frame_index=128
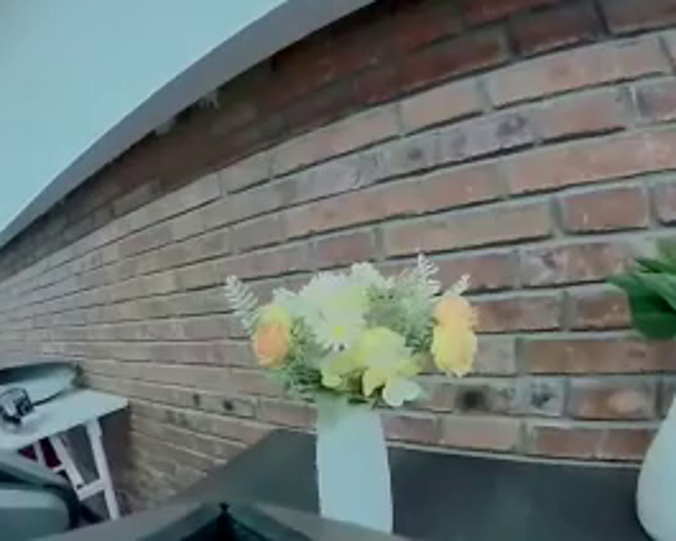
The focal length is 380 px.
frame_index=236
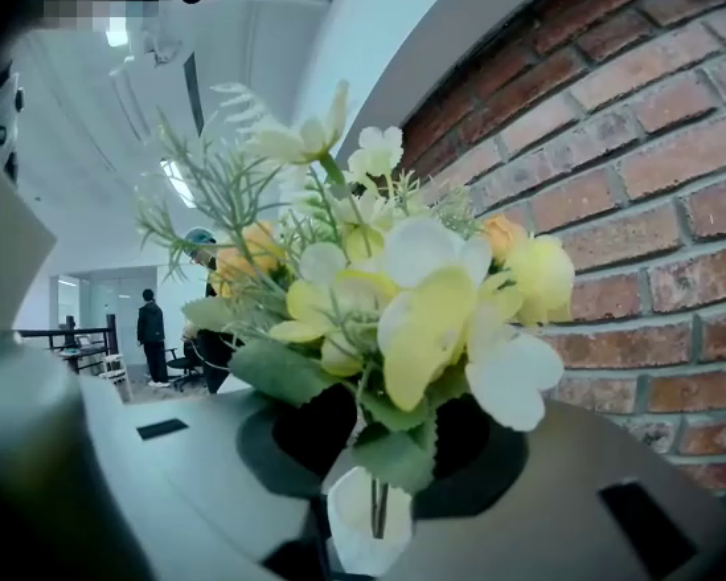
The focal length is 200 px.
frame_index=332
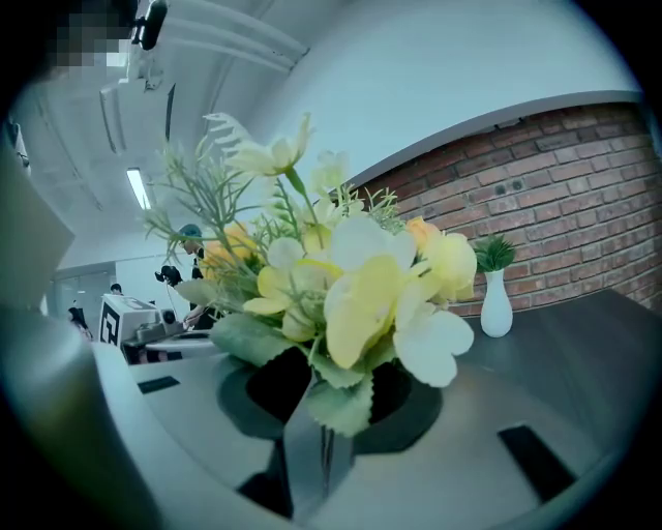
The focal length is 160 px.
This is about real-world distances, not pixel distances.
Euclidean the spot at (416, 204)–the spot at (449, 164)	0.214 meters
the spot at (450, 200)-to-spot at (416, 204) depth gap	0.094 meters
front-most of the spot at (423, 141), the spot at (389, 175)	The spot at (423, 141)
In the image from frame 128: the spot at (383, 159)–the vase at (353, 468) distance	0.438 meters
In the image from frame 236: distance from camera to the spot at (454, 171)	0.294 meters
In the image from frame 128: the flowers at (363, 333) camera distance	0.306 meters
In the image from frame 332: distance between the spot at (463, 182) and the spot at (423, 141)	0.218 meters
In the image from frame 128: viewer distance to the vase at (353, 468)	0.336 meters
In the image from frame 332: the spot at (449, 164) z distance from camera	0.466 meters
